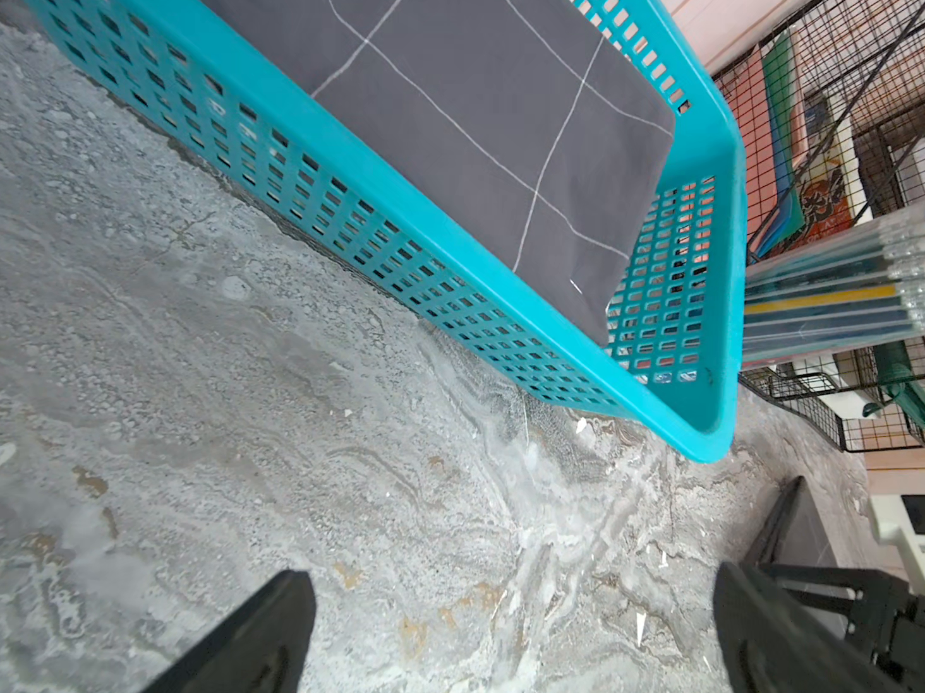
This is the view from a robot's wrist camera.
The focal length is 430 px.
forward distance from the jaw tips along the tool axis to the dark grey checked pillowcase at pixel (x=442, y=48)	17.6cm
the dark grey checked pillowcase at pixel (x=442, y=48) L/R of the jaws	left
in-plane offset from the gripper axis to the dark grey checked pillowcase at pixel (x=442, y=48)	left by 3.4cm, up by 11.2cm
